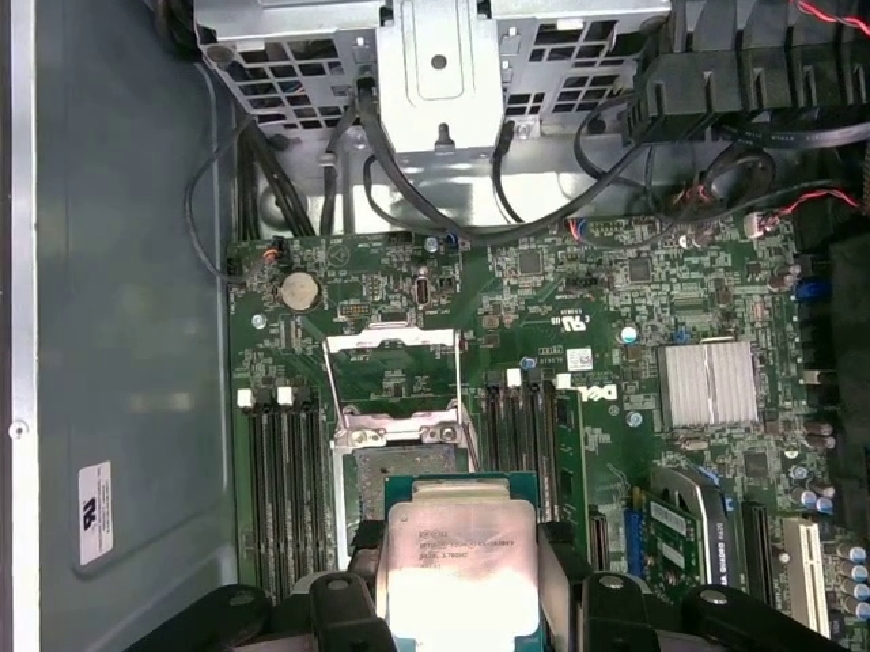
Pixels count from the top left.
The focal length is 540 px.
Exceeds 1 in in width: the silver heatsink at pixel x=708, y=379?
Yes.
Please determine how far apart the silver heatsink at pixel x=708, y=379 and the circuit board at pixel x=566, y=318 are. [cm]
7.7 cm.
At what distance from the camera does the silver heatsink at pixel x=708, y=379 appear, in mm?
272 mm.
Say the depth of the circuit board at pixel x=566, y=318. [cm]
28.5 cm.
